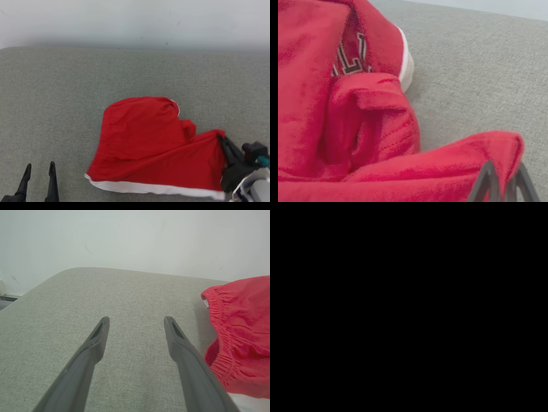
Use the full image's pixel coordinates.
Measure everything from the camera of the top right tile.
Seen from the camera, pixel (300, 25) lies at a depth of 17.7 centimeters.
A string stretched from pixel (342, 32) to pixel (449, 130) would measure 7.2 centimeters.
The camera sees pixel (443, 58) at a depth of 25.7 centimeters.
